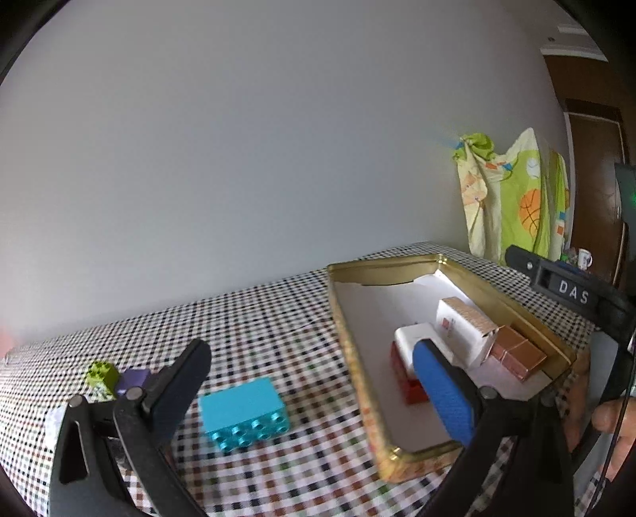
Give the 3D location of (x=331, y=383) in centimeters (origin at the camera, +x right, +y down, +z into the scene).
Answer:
(1.9, 10.8, 21.4)

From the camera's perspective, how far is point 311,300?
1.217 feet

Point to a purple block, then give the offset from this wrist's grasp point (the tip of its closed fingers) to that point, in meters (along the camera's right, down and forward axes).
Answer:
(134,379), offset (-0.191, 0.084, 0.062)

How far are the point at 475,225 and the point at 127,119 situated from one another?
810mm

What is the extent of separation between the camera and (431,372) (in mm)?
85

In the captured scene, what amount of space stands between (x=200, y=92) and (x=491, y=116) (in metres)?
0.944

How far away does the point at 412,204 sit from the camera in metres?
0.539

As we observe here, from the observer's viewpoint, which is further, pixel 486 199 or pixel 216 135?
pixel 486 199

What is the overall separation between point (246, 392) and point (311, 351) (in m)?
0.103

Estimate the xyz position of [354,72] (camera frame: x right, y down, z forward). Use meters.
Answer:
(0.089, -0.416, 0.384)

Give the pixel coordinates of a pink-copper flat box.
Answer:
(517,353)

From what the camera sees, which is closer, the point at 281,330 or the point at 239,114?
the point at 281,330

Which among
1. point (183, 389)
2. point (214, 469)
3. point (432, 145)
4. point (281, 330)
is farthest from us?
point (432, 145)

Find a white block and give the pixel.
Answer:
[413, 338]

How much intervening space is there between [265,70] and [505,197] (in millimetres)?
715

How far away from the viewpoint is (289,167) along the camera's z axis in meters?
0.407

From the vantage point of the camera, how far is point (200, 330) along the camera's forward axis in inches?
12.38

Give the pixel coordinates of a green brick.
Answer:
[101, 376]

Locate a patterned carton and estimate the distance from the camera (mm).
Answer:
(464, 326), 199 mm

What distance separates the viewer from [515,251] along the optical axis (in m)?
0.148

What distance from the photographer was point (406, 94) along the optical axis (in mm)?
444

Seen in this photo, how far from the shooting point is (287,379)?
224 mm

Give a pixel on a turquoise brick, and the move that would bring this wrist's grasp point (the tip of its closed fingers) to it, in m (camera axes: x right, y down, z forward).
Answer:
(243, 412), offset (-0.051, 0.071, 0.024)
